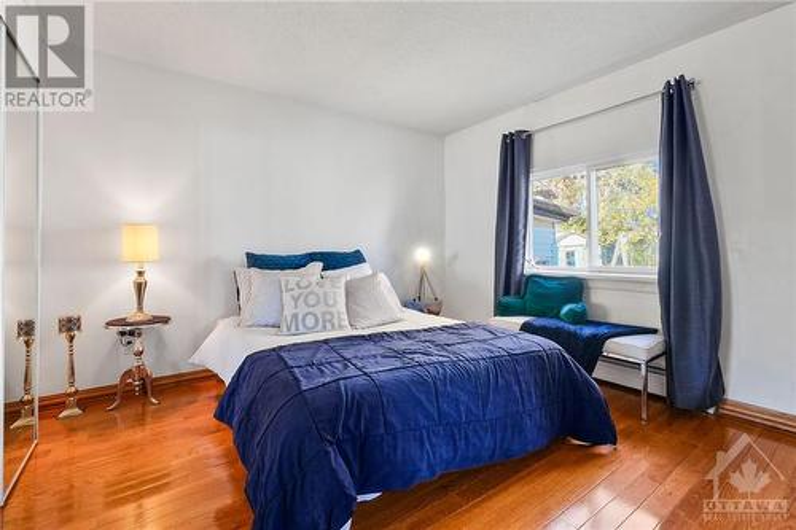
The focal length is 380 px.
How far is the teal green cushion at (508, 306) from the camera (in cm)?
354.2
